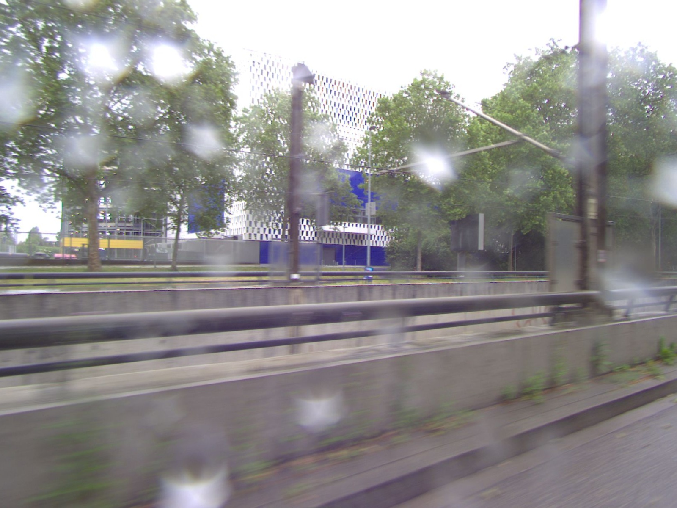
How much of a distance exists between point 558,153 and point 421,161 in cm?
246

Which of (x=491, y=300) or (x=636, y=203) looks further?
(x=636, y=203)

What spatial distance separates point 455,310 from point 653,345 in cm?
959

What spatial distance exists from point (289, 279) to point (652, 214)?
2635 inches

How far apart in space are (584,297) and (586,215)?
3.47 feet

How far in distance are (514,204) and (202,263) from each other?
111 ft

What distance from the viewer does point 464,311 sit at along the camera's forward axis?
52.4 feet

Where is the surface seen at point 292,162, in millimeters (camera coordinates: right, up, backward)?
(-1308, 2487, -11724)

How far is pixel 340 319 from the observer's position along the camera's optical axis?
1259 cm

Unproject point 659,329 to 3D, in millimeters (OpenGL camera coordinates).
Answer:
(4604, -1055, -6254)

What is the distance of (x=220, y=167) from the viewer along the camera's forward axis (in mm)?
38122

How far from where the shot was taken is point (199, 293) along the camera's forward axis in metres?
10.1

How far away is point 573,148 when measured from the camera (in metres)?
5.60

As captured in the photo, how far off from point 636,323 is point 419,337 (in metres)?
8.98

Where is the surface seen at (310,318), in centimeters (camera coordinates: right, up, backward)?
(-82, -178, -1195)

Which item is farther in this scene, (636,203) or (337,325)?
(636,203)

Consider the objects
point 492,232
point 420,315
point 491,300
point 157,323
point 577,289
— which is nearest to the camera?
point 577,289

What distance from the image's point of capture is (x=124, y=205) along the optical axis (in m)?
40.7

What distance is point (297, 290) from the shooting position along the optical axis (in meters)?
11.7

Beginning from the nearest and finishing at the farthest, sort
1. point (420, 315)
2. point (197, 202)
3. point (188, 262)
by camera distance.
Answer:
1. point (420, 315)
2. point (197, 202)
3. point (188, 262)

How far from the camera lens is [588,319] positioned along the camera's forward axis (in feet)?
17.3

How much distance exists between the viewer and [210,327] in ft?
33.7

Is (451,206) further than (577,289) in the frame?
Yes
